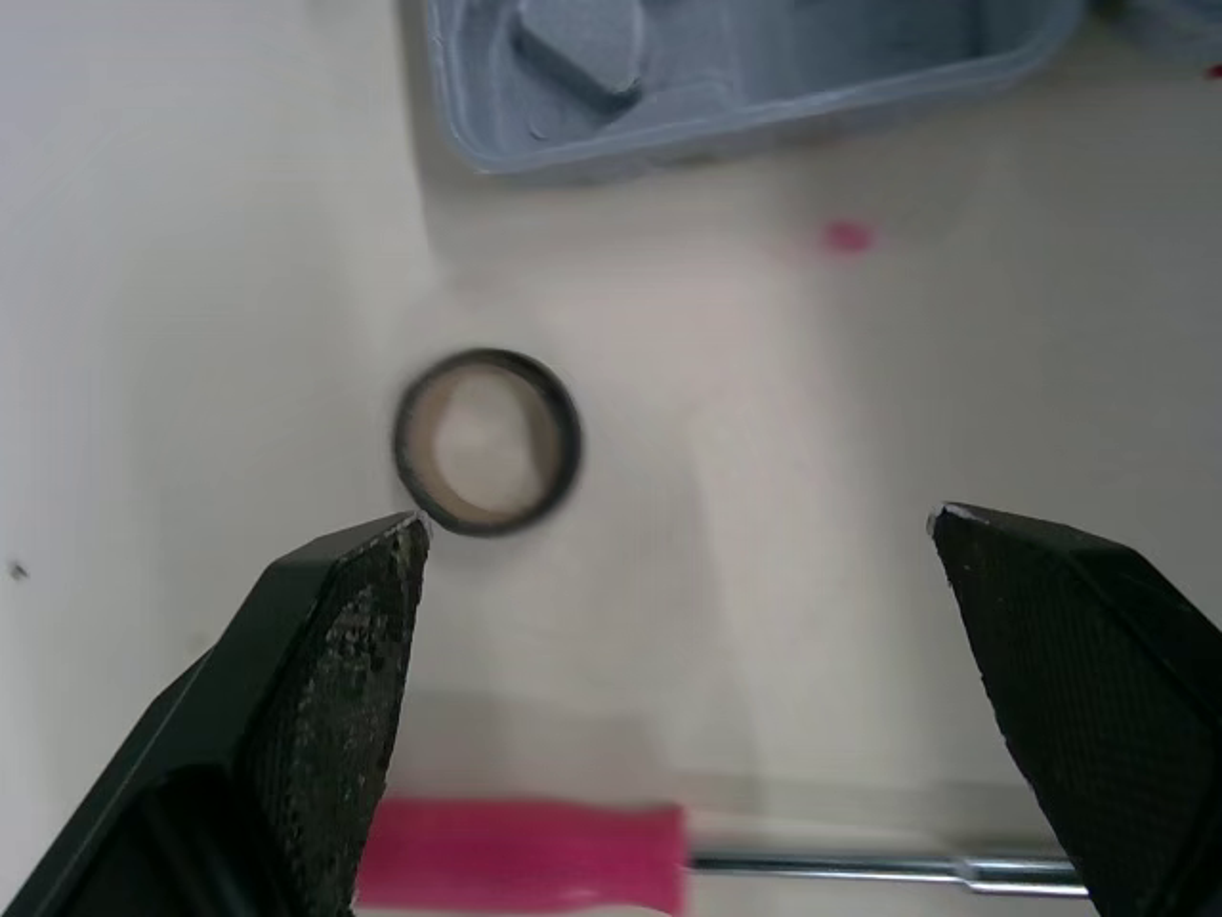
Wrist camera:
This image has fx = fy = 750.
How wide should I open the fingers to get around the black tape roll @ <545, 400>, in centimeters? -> Close to 4.3 centimeters.
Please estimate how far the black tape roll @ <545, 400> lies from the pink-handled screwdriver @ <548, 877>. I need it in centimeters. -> Roughly 9.8 centimeters in a straight line.
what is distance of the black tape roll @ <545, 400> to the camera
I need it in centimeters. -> Its depth is about 15.9 centimeters.
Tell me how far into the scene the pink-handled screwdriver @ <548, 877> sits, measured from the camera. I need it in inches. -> Approximately 5.9 inches.
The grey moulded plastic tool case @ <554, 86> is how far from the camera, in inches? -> Around 5.8 inches.
